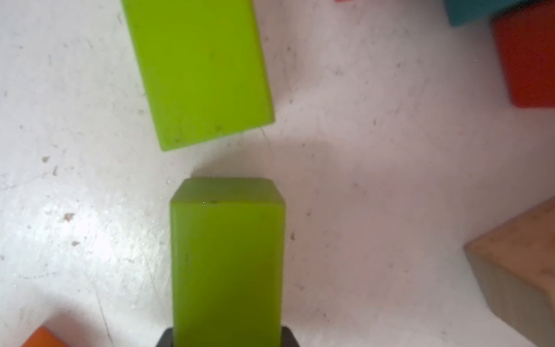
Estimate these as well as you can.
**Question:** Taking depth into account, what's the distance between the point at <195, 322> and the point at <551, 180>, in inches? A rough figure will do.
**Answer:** 5

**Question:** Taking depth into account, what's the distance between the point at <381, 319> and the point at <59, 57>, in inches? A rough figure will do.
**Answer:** 6

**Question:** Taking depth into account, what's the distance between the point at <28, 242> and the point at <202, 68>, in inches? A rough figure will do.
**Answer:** 4

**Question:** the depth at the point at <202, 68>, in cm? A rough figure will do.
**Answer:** 7

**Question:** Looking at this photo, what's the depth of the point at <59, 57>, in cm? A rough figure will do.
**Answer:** 9

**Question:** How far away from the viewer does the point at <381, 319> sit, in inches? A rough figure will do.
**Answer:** 5

